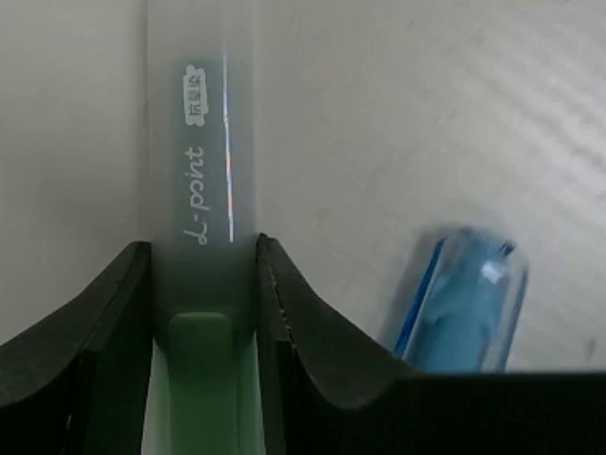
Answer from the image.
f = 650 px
Behind the surface at (325, 383), at a greater camera distance, sits the surface at (153, 293), by 65 mm.
The surface at (552, 408) appears at a camera distance of 34 mm.
In the depth comparison of the surface at (311, 363) and the surface at (196, 125), the closer one is the surface at (311, 363).
The distance from the camera to the surface at (105, 431) is 84 mm.
The camera depth at the surface at (526, 186) is 145 mm.
The direct distance between the surface at (196, 125) and the surface at (311, 363) works out to 72 mm.
The distance separating the surface at (153, 293) and the surface at (526, 186) is roughly 83 mm.
As the crow flies, the surface at (552, 408) to the surface at (325, 383) is 39 mm.
